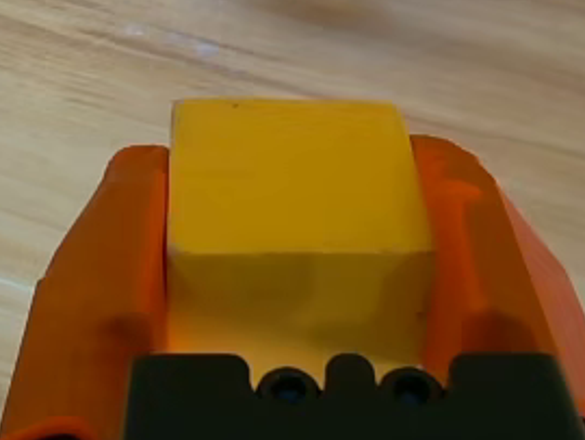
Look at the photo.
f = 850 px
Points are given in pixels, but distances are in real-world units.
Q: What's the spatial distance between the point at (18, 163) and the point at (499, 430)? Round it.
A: About 0.19 m apart.
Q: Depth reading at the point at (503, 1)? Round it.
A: I'd say 0.20 m.
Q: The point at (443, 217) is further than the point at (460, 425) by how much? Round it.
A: The point at (443, 217) sits 0.05 m further back.
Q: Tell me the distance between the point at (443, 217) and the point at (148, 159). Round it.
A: About 0.05 m, straight-line.
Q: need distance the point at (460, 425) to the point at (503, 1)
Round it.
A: It's about 0.14 m.
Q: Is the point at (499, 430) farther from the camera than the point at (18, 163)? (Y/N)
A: N
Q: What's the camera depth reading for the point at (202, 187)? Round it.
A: Approximately 0.13 m.
